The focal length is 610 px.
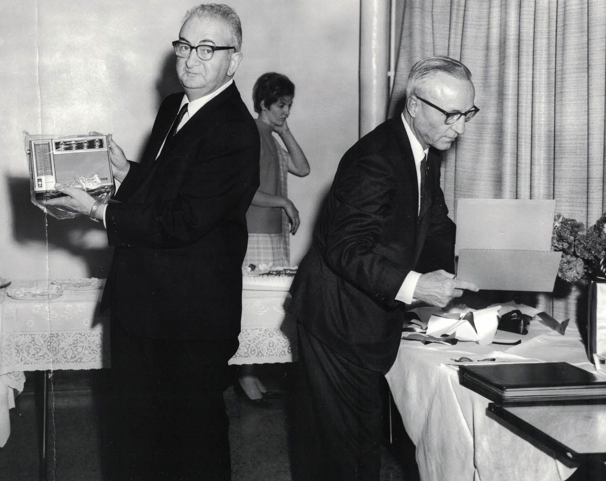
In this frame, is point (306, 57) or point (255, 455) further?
point (306, 57)

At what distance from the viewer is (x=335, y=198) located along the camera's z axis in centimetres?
172

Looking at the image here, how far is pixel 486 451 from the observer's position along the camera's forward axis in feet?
4.58

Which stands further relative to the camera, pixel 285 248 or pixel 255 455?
pixel 285 248

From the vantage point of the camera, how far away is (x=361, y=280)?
5.27 ft

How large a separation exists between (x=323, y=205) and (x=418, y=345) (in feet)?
8.79

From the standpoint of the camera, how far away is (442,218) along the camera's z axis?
85.8 inches

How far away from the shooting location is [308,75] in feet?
14.1

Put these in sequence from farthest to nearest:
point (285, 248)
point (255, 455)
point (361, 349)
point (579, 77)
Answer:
point (285, 248), point (255, 455), point (579, 77), point (361, 349)

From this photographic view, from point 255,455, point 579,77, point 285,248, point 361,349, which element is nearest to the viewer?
point 361,349

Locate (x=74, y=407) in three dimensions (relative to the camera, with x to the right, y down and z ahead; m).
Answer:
(-1.34, 0.98, 3.58)

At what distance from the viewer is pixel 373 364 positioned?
1.73m

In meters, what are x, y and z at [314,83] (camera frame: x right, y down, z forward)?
(0.08, -1.10, 4.32)

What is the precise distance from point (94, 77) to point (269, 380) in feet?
7.44

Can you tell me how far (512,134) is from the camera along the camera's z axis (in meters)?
2.74

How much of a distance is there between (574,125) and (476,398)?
1.52m

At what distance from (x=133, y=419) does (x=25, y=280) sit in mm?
1456

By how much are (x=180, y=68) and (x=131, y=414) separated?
1035mm

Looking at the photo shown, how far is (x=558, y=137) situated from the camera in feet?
8.37

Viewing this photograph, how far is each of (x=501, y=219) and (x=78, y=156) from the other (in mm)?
1269

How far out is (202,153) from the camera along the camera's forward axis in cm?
174

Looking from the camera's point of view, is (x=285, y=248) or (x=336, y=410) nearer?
(x=336, y=410)

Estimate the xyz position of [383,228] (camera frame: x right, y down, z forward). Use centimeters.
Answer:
(22, -3, 168)
